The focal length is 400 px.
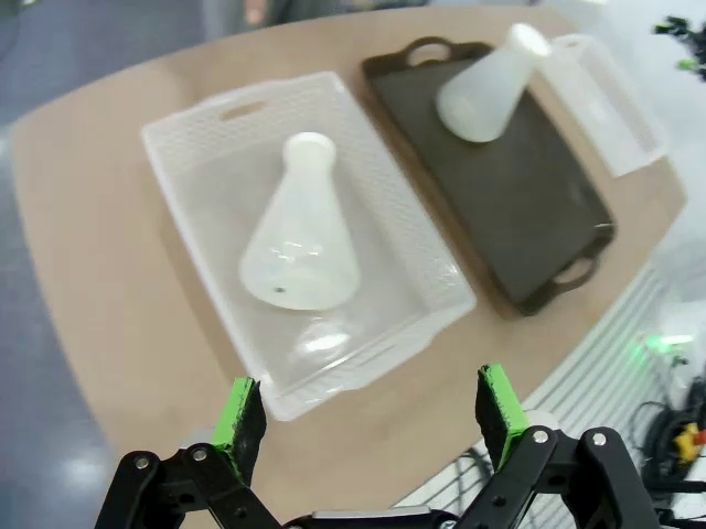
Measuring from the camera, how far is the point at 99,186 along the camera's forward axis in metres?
0.37

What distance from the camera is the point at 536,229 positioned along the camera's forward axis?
20.24 inches

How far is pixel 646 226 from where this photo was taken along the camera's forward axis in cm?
62.1

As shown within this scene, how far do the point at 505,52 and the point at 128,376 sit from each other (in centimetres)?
53.7

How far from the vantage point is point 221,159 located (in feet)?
1.35

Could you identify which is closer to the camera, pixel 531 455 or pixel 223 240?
pixel 531 455

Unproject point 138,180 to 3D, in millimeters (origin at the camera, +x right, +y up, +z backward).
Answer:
(-231, 97, -381)

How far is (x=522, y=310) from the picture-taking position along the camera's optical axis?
17.85 inches

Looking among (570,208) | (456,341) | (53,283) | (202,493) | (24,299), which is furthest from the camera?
(24,299)

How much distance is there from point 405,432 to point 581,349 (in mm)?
457

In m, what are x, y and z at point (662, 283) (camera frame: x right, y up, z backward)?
(0.787, -0.034, -0.799)

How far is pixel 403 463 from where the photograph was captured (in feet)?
1.27

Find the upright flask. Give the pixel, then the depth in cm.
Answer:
[492, 78], 42.8 cm

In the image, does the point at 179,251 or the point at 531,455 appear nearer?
the point at 531,455

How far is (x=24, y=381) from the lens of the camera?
908 millimetres

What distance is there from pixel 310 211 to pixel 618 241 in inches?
21.29

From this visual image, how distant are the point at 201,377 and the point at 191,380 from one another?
0.034 feet

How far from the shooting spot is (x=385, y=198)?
1.357ft
